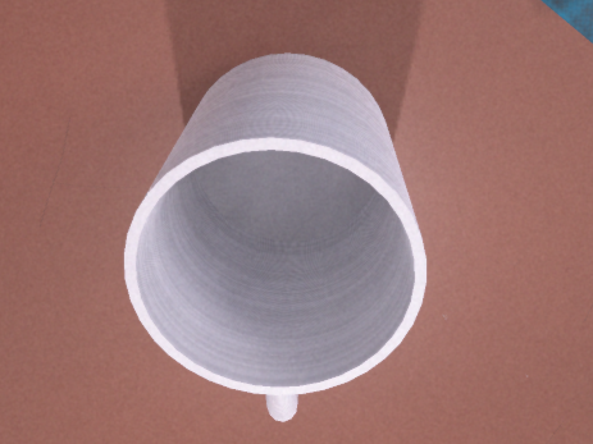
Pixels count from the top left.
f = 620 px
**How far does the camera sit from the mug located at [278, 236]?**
25.4 centimeters

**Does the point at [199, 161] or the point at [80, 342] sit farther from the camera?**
The point at [80, 342]

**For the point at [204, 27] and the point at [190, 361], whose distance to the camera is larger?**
The point at [204, 27]

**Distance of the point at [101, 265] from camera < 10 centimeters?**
No

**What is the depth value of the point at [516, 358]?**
28.5 centimeters

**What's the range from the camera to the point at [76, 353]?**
29.1 centimeters

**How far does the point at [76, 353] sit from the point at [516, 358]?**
20.4 centimeters

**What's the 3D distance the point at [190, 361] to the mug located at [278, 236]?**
8.9 centimeters

